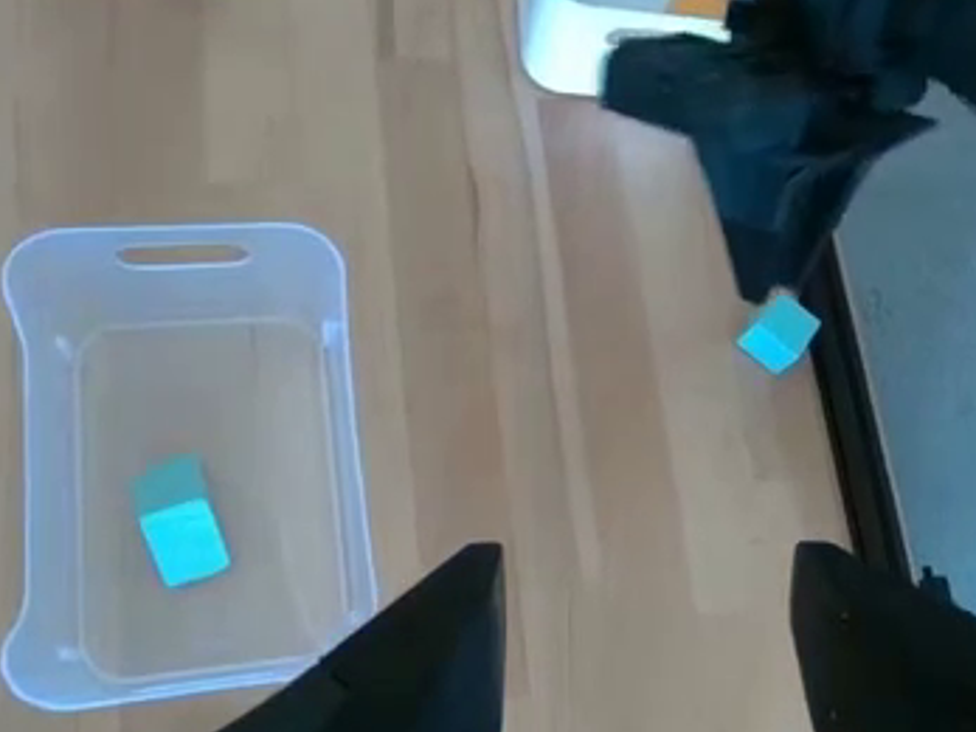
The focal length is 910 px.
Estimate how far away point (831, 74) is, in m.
0.296
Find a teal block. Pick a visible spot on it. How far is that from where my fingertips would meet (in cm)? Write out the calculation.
Where the fingertips would meet: pixel (638, 590), depth: about 10.9 cm
Teal block: pixel (780, 336), depth: about 52.7 cm
Ahead = object depth - fingertip depth = 52.7 - 10.9 = 41.8 cm
Right of the fingertips: about 12.3 cm
Down from the fingertips: about -7.6 cm
Total distance = sqrt(ahead^2 + right^2 + down^2) = sqrt(41.8^2 + 12.3^2 + (-7.6)^2) = 44.2 cm
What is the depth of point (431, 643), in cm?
7.8
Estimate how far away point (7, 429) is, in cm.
42.6
